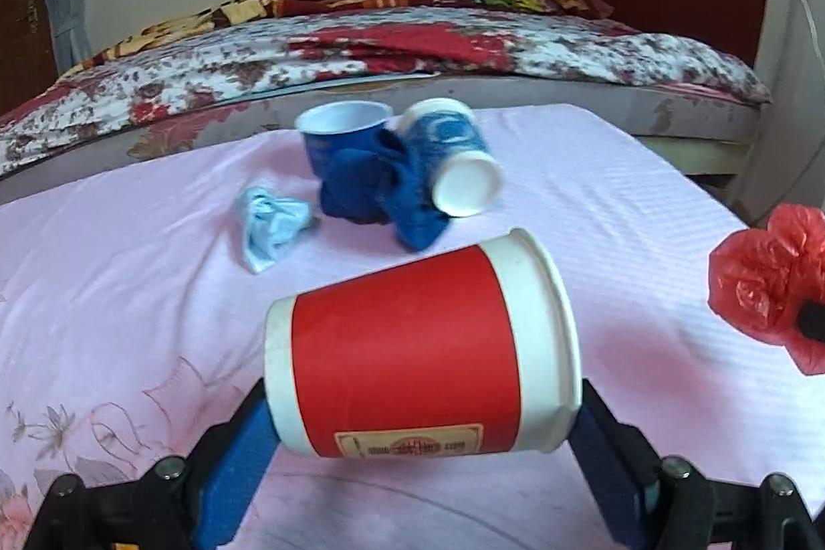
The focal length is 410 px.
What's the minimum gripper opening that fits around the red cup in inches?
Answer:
2.2 in
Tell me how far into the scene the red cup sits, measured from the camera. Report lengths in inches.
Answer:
3.9 in
